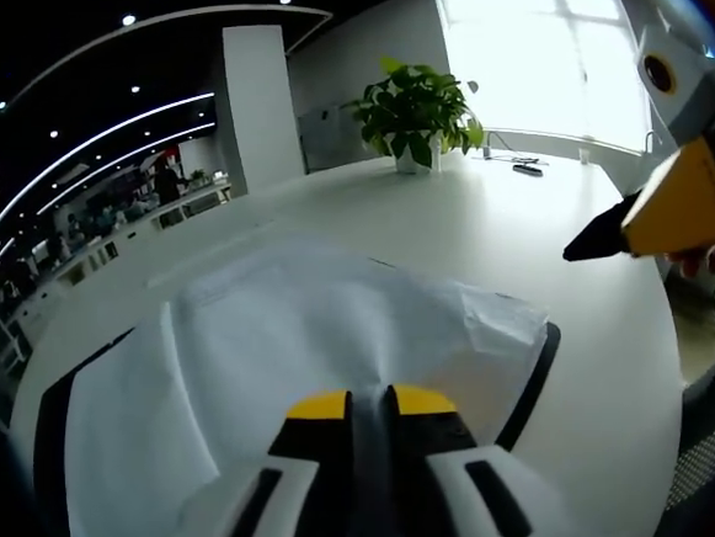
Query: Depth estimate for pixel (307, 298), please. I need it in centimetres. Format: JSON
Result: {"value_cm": 20.3}
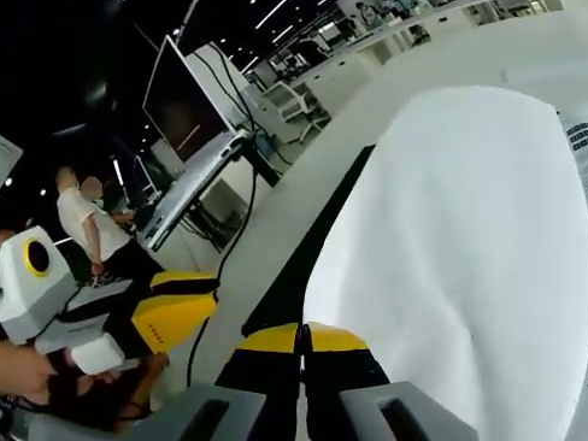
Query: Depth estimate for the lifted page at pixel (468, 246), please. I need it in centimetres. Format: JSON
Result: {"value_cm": 15.1}
